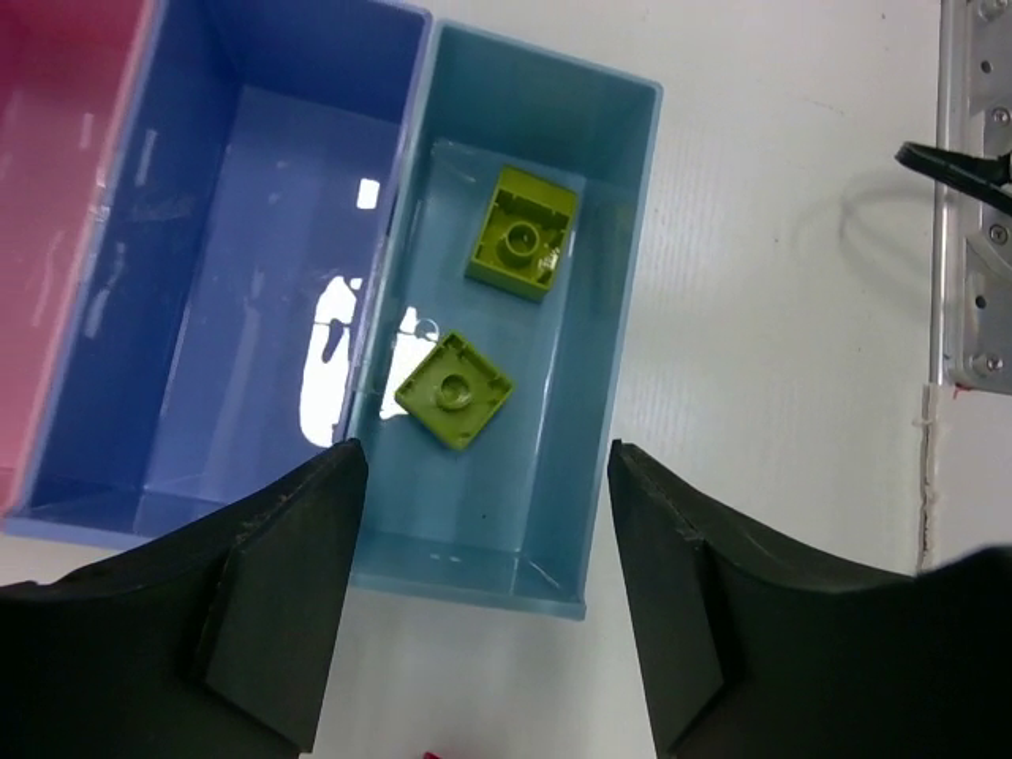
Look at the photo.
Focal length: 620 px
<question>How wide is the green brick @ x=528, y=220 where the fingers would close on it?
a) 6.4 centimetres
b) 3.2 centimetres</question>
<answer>b)</answer>
